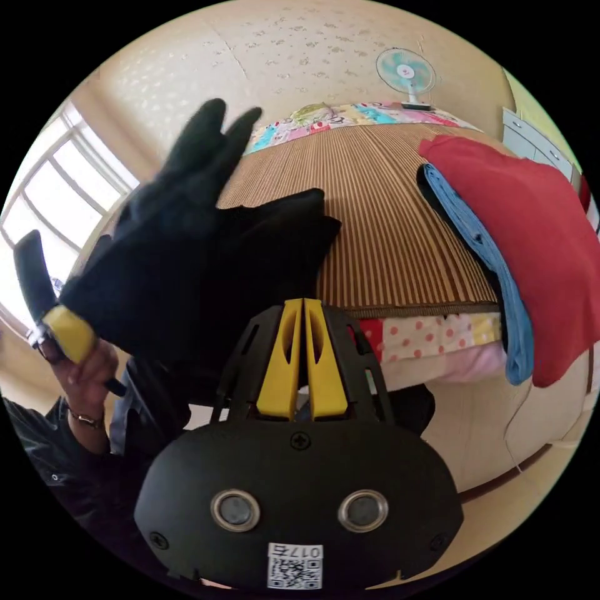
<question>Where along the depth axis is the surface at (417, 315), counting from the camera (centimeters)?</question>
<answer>18.8 cm</answer>
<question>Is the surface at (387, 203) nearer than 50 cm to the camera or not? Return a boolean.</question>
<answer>true</answer>
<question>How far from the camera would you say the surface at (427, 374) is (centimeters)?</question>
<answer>17.6 cm</answer>
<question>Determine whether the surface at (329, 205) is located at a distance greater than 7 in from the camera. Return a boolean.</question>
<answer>true</answer>
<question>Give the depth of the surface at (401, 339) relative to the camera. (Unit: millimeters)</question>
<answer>192 mm</answer>
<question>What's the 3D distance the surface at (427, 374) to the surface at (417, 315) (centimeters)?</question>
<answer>7.7 cm</answer>
